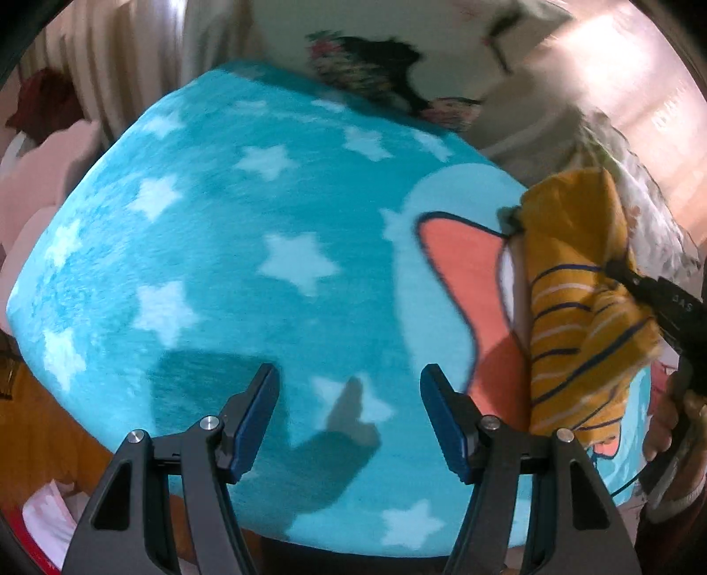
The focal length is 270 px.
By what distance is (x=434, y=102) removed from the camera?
0.28m

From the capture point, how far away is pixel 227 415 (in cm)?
7.5

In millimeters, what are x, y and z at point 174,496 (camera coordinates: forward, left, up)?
(123, 125, -141)

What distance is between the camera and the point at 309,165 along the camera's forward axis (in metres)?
0.24

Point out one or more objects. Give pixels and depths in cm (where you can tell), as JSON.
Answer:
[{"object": "blanket", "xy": [212, 248], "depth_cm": 19.2}, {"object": "garment", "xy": [575, 301]}, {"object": "dark patterned cloth", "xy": [376, 75], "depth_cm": 25.5}]

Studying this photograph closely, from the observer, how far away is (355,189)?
24.8 cm

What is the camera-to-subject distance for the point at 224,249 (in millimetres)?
195

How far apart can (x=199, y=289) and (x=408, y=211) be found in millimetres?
202

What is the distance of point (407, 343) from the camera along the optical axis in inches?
8.26

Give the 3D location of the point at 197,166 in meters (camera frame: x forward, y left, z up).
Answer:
(0.211, 0.147, 0.127)

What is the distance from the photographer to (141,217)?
0.595ft

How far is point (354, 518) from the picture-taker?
152 mm

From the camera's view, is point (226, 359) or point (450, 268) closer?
point (226, 359)

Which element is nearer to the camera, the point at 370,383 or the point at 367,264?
the point at 370,383

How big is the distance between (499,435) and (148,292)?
22.8 centimetres

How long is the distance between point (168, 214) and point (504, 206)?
0.39 metres

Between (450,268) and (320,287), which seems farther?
(450,268)

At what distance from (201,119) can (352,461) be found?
0.37 metres
